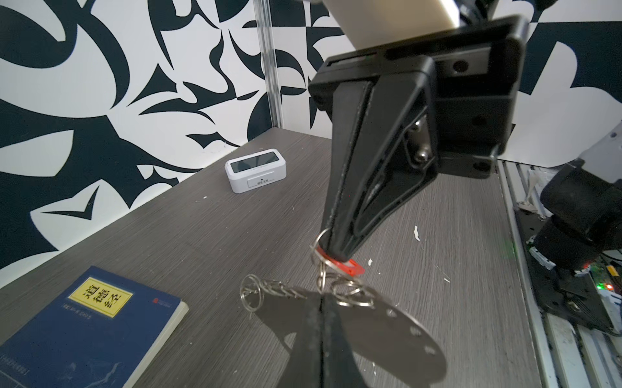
Question: If the image were displayed upside down on a monitor, which of the red tag @ (351, 267) or the blue book would a viewer see further up the screen?
Answer: the blue book

Question: If a portrait-mode effect kept the foreground crisp and blurred the background, which of the red tag @ (351, 267) or the white digital clock would end up blurrier?
Answer: the white digital clock

Question: To slide the blue book toward the centre of the photo, which side of it should you push on, right or left?
Answer: left

Question: Someone named the side of the red tag @ (351, 267) that the blue book is on and got it right. Which side did they name, left or right?
Answer: left

Question: A person faces the camera. To push the red tag @ (351, 267) toward the white digital clock, which way should they slide it, their left or right?
Answer: right

Question: A gripper starting at the camera moves straight at a fixed speed. Which of the blue book or the red tag @ (351, 267) takes more time to reach?
Answer: the blue book

